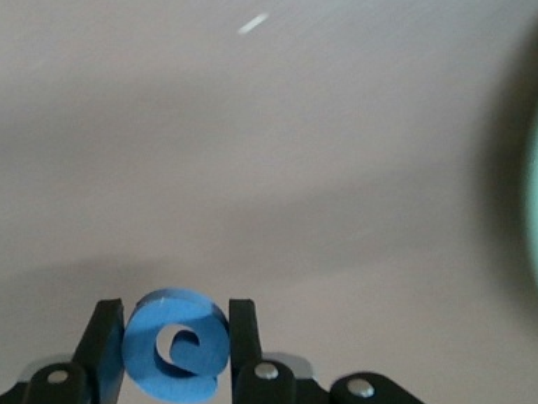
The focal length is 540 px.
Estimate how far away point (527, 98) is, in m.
0.221
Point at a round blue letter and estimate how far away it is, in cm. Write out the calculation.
Position in the image: (173, 348)
Edge pixels: (163, 399), (190, 291)
Size in the image = √((190 - 163)² + (399 - 291)²) = 111 px
Physical size ≈ 3.2 cm
Depth = focal length · physical size / size in the image = 540 · 3.2 / 111 = 15.6 cm
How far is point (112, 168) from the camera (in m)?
0.217
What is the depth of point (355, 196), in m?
0.224
